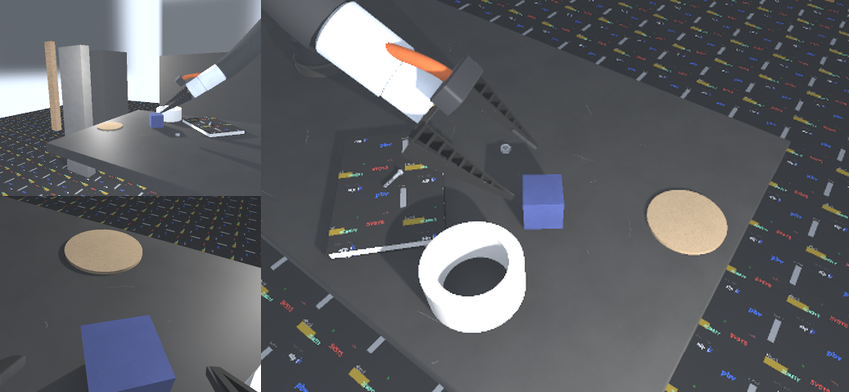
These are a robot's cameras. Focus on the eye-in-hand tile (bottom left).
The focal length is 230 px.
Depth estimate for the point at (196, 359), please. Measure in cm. roughly 19.2 cm
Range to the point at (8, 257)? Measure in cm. roughly 27.6 cm
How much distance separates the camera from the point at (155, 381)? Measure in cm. roughly 12.5 cm
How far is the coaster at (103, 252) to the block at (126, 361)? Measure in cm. roughly 18.5 cm
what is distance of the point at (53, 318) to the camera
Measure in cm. roughly 21.3 cm
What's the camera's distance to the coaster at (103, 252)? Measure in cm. roughly 29.1 cm
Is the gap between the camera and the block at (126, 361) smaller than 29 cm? yep
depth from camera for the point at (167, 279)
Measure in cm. roughly 26.6 cm
